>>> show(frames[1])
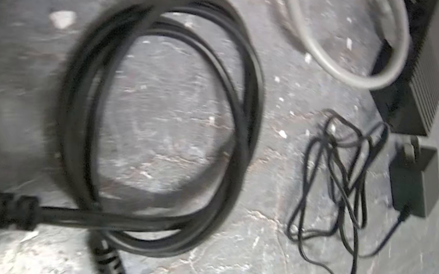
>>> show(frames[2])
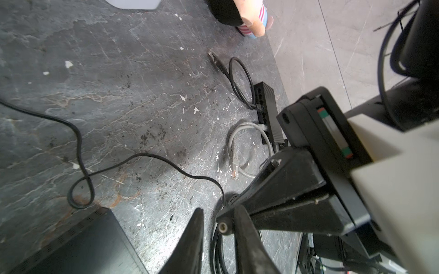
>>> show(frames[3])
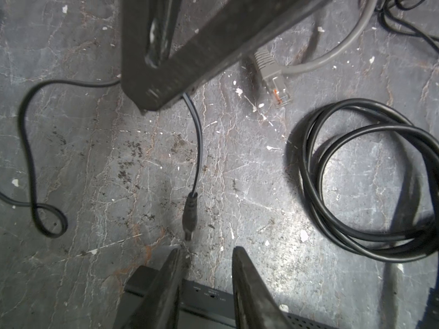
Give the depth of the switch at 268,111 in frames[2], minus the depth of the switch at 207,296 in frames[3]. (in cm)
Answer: 23.0cm
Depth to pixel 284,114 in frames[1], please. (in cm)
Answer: 22.0cm
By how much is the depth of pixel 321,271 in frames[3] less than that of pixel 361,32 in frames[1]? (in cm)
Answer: 13.6cm
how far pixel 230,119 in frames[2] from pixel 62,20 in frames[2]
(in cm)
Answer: 22.5cm
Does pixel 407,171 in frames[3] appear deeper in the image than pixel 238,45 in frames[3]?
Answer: yes
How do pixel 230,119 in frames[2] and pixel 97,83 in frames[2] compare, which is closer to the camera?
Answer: pixel 97,83 in frames[2]
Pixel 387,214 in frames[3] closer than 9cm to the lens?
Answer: no
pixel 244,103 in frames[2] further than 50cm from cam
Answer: no
